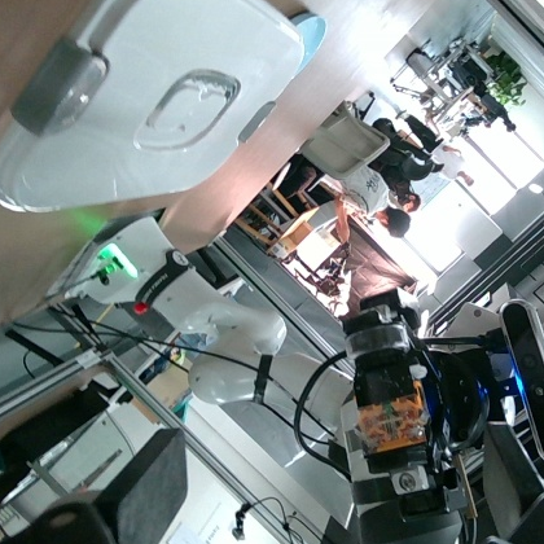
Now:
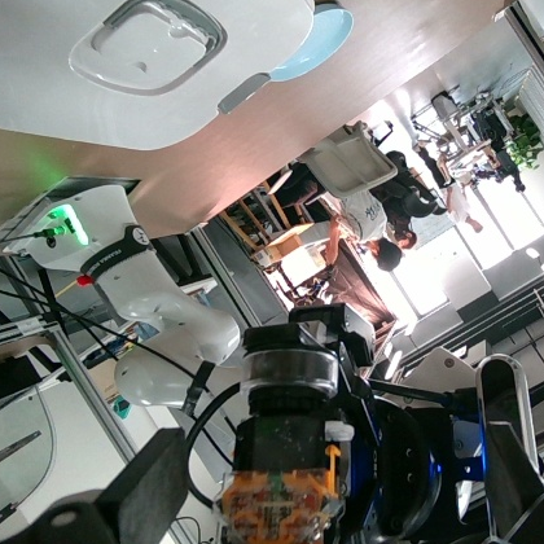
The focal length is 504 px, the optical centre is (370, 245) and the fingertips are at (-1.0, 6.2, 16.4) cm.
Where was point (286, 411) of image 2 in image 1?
[383, 365]
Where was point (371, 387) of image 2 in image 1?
[424, 343]
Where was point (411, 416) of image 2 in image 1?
[457, 357]
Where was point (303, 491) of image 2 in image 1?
[405, 409]
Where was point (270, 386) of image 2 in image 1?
[367, 353]
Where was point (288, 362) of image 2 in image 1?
[375, 335]
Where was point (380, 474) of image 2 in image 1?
[444, 401]
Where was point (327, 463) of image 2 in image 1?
[415, 391]
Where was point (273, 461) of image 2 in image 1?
[383, 396]
